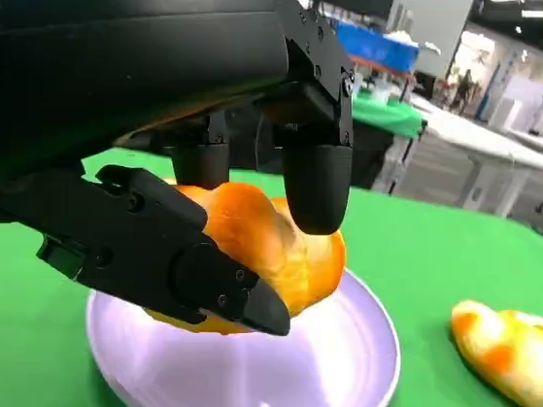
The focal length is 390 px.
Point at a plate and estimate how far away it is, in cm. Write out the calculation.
Pixel: (334, 369)
Edges: (97, 364), (398, 341)
Apparent size = sqrt((398 - 97)^2 + (364 - 341)^2) = 302 px
Physical size: about 17.7 cm
Depth = focal length * physical size / apparent size = 390 * 17.7 / 302 = 22.9 cm
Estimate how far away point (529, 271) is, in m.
0.487
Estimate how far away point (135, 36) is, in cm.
6.3
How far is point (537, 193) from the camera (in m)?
4.862
